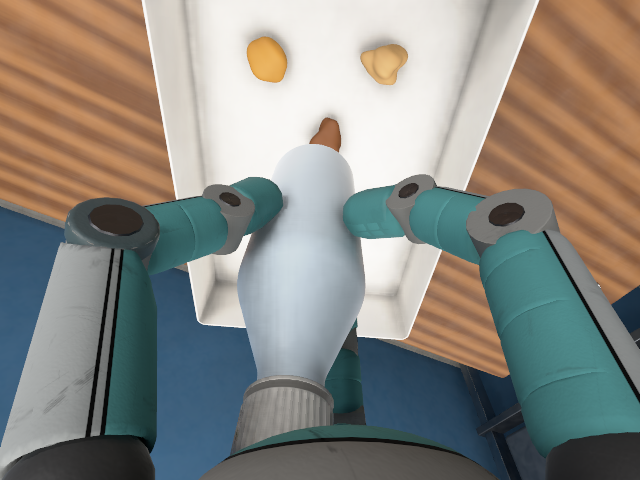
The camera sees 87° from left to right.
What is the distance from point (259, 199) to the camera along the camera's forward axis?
0.444 ft

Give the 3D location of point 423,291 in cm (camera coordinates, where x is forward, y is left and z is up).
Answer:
(60.2, -18.6, -9.2)

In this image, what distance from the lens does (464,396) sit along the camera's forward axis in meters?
1.974

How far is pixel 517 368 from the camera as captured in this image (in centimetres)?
6.7

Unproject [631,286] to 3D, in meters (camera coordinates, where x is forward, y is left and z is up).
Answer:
(0.757, -0.704, -0.105)

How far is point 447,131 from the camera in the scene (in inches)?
21.81

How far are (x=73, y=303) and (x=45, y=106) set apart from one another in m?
0.665

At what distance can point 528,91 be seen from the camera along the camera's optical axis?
1.719 ft

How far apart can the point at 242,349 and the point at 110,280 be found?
5.129 feet

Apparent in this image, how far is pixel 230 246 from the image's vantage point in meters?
0.129

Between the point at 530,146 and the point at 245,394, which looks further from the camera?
the point at 530,146

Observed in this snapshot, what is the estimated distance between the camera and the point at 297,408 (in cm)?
8.9

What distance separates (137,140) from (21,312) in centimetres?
109.7

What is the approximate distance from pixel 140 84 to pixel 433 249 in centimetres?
54.5

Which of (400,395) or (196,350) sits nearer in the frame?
(196,350)

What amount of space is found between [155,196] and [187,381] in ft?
3.105

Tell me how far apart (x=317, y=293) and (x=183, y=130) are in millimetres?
462

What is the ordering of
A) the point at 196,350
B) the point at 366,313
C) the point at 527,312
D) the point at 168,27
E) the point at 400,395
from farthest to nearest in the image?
the point at 400,395 → the point at 196,350 → the point at 366,313 → the point at 168,27 → the point at 527,312

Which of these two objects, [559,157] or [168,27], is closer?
[168,27]

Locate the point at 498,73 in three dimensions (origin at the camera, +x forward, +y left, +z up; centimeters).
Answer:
(41.4, -22.0, 20.5)

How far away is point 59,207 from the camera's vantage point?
26.03 inches

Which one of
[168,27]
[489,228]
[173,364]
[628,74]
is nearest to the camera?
[489,228]

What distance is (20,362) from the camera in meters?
1.111
